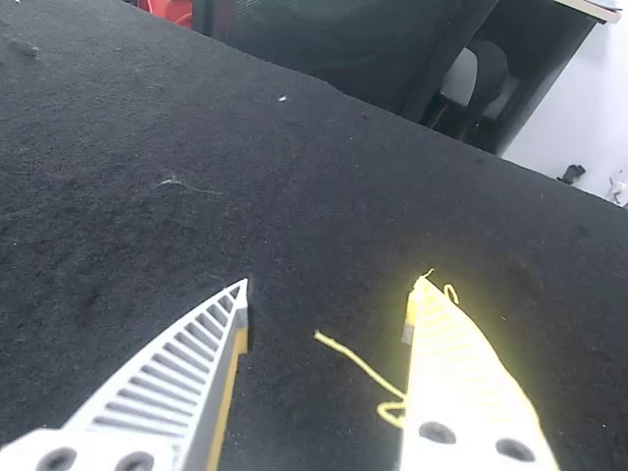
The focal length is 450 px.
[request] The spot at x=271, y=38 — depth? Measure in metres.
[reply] about 0.707 metres
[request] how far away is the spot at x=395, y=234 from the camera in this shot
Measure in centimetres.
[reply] about 30.9 centimetres
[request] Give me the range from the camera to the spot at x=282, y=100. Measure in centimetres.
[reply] about 38.7 centimetres
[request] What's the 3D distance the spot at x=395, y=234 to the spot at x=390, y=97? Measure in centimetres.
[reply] about 47.1 centimetres
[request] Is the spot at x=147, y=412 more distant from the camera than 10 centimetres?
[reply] no
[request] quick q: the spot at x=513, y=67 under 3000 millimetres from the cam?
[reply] yes
